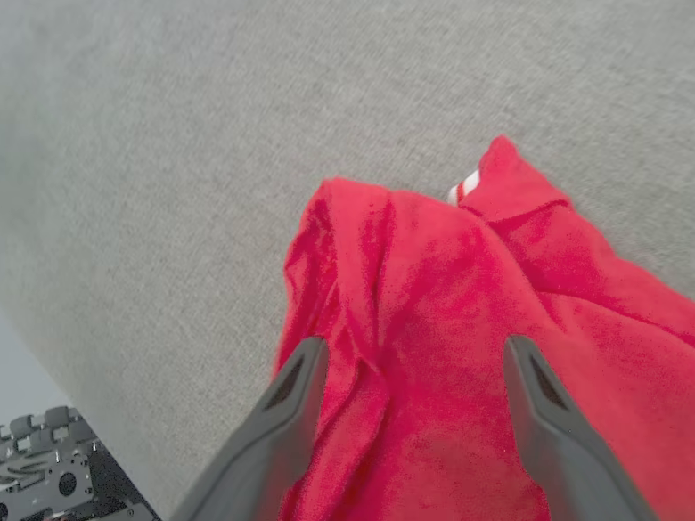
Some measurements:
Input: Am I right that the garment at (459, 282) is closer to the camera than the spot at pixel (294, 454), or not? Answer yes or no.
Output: No.
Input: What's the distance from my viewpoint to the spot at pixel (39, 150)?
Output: 29.9 centimetres.
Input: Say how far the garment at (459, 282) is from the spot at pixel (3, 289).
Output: 30.7 centimetres.
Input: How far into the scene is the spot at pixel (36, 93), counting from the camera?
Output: 31.0 centimetres.
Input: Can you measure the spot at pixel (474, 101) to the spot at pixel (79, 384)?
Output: 25.4 centimetres.
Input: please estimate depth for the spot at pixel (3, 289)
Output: 30.4 centimetres.
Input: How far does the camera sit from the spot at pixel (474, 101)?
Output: 18.1 centimetres.
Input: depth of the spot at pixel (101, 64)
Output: 28.5 centimetres.
